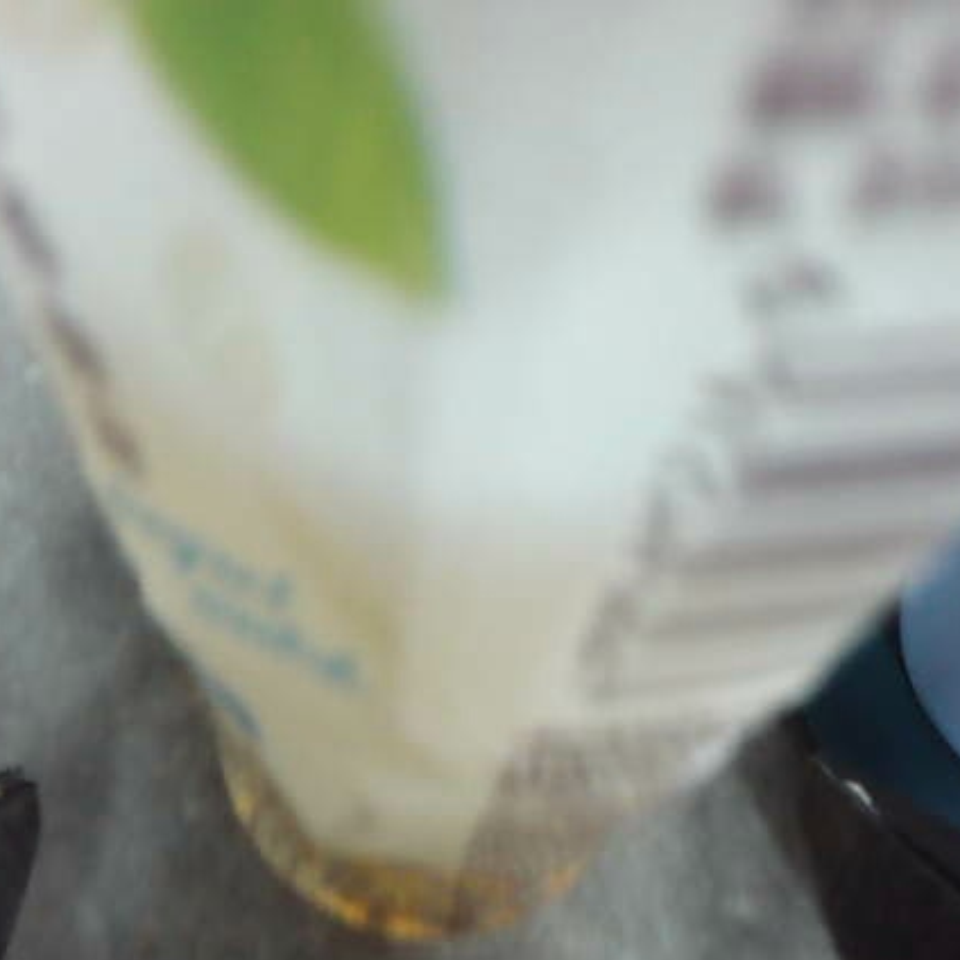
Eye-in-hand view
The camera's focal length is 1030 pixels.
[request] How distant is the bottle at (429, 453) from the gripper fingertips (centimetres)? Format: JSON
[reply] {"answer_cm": 7.8}
